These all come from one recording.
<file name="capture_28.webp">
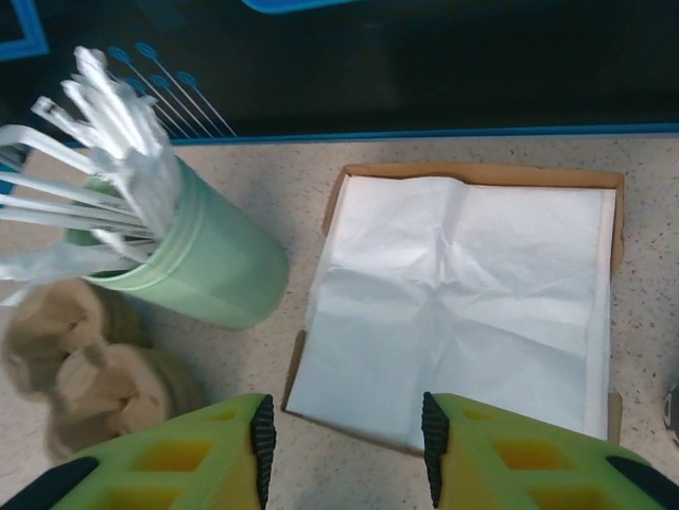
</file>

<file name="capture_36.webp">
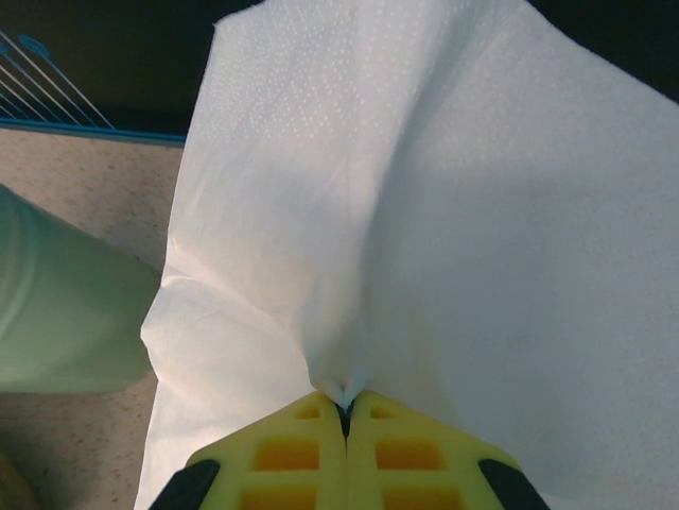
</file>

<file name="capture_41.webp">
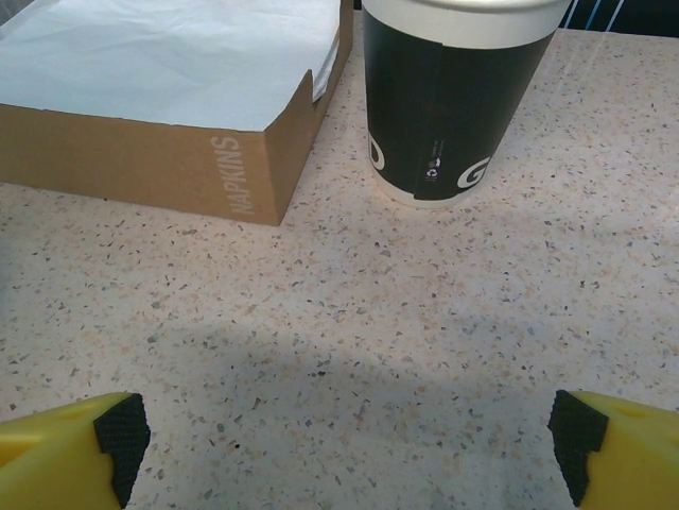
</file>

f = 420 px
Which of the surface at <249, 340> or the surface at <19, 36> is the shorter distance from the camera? The closer one is the surface at <249, 340>.
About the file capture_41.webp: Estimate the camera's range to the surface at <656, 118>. 11.0 inches, roughly.
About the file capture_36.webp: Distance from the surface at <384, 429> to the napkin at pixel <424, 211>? That's roughly 4.2 inches.
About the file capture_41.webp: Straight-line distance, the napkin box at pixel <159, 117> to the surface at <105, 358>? Roughly 4.4 inches in a straight line.
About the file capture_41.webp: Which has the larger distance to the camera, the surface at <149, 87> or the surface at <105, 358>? The surface at <149, 87> is further.
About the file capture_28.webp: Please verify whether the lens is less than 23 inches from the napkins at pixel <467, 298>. Yes
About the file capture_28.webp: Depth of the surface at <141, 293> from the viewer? It's 11.5 inches away.
